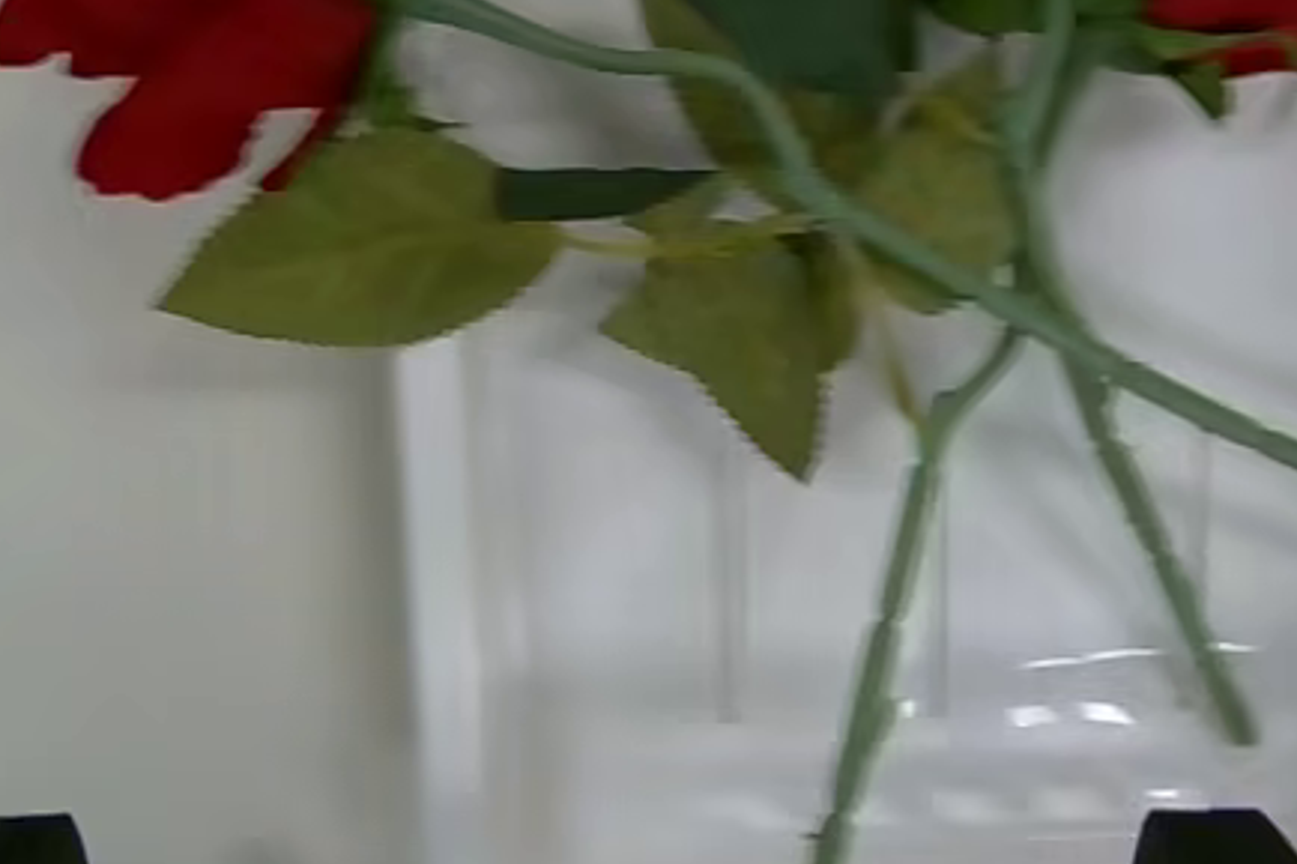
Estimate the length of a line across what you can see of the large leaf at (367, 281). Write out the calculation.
True size ≈ 3.8 cm
Endpoints: (296, 177), (409, 342)
Size in the image = √((409 - 296)² + (342 - 177)²) = 200 px
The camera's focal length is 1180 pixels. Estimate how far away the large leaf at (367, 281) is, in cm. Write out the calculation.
Depth = focal length · true size / size in the image = 1180 · 3.8 / 200 = 22.4 cm
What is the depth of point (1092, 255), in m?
0.264
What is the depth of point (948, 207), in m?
0.222
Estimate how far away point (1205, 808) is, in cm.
27.9
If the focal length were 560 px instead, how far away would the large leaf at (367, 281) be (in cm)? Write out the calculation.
Depth = focal length · true size / size in the image = 560 · 3.8 / 200 = 10.6 cm
